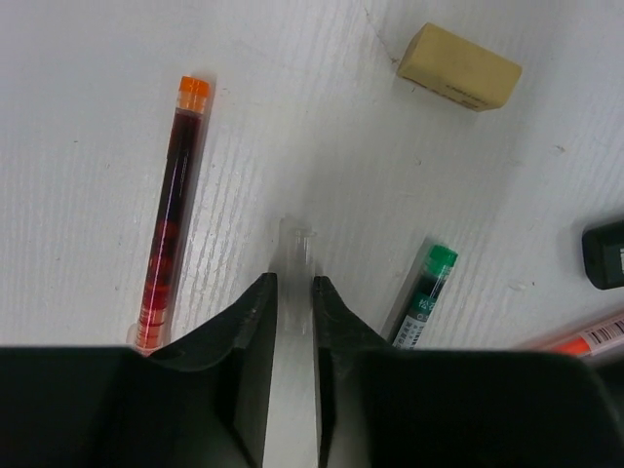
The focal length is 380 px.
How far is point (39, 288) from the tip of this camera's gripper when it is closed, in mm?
103

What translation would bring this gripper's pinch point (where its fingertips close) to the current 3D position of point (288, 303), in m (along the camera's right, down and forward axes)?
(-0.002, 0.008, 0.002)

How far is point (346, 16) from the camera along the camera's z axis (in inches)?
4.99

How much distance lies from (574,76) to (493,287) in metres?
0.08

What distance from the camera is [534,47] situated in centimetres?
12.8

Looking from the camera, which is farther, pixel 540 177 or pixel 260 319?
pixel 540 177

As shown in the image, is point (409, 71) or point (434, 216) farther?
point (434, 216)

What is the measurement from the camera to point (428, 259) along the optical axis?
144mm

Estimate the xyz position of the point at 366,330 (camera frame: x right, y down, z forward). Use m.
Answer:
(0.014, 0.022, 0.092)

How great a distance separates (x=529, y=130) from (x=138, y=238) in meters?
0.15

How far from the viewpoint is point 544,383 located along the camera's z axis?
3.2 cm

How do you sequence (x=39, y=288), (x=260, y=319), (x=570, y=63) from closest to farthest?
(x=260, y=319) < (x=570, y=63) < (x=39, y=288)

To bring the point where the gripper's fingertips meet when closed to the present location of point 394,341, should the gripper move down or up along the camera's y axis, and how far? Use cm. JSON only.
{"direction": "down", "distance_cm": 2.3}

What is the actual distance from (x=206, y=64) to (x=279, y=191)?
0.05m

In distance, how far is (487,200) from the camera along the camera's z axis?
0.462ft

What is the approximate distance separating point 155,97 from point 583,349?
187 mm

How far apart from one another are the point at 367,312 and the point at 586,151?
10.0 centimetres

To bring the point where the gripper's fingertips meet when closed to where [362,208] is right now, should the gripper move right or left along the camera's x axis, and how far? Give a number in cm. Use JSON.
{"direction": "right", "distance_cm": 2.6}

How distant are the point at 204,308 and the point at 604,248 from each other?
0.15 m

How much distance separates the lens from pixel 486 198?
14.1 cm

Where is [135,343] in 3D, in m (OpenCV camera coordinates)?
(-0.072, 0.043, 0.156)

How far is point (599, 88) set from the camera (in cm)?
13.1

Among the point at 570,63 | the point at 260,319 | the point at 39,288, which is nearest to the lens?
the point at 260,319

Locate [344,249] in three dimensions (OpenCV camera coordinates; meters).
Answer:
(0.014, 0.004, 0.146)

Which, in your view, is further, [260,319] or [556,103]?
[556,103]

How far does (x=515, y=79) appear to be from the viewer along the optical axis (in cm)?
11.2

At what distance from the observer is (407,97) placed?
0.436ft
